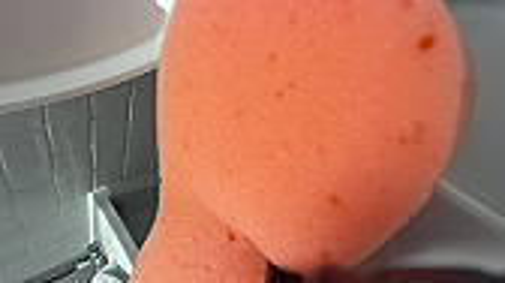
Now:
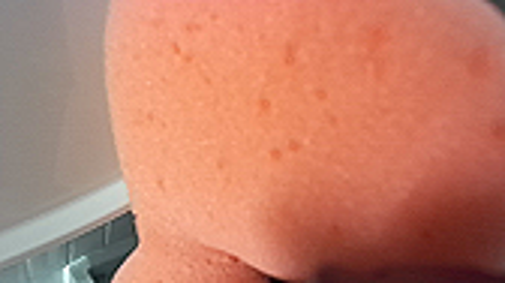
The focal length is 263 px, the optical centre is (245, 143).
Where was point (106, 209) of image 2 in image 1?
[117, 73]
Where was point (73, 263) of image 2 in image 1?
[96, 190]
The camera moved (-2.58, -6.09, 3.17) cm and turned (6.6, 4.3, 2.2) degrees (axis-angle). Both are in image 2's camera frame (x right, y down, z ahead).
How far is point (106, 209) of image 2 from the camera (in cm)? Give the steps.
Same point in image 1: (117, 73)
Lens distortion: small
With the camera's turn undone = (117, 73) rotated by (-6.6, -4.3, -2.2) degrees = (93, 108)
Shift in y = 108 − 209 = -101 px
Pixels from centre = 108 − 143 = -35 px
Depth = (focal length × move down − pixels from centre × move ahead) ÷ shift = (263 × (-6.09) − (-35) × 3.17) ÷ (-101) = (-1601.67 − (-110.95)) ÷ (-101) = -1490.72 ÷ (-101) = 14.8 cm
